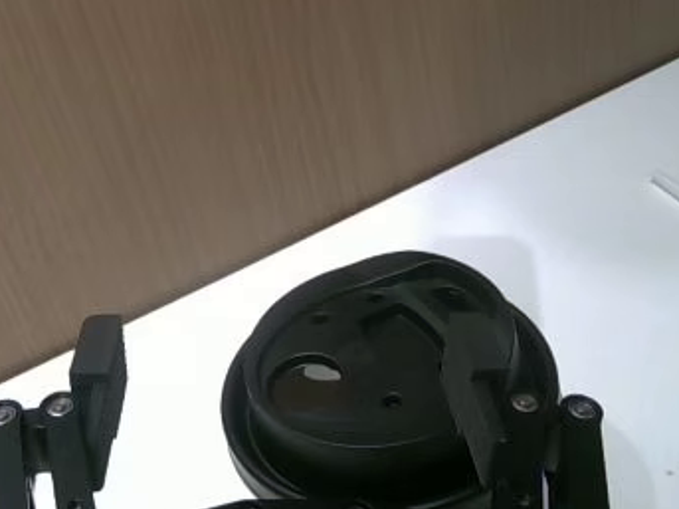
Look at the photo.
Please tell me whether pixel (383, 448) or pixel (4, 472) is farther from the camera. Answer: pixel (383, 448)
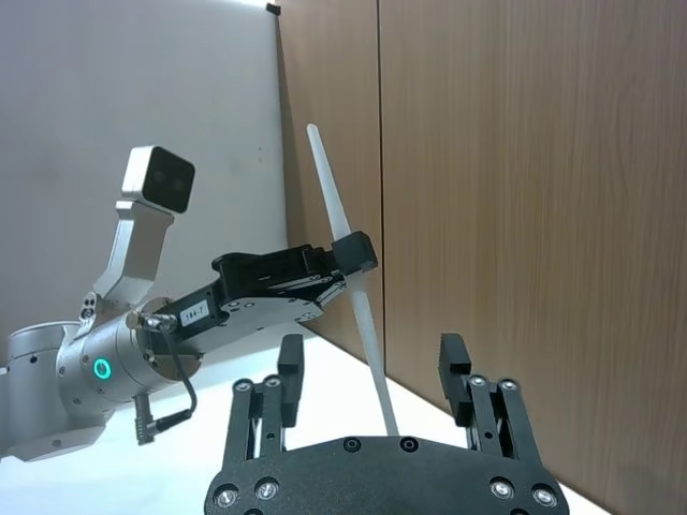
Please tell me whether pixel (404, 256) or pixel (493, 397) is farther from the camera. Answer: pixel (404, 256)
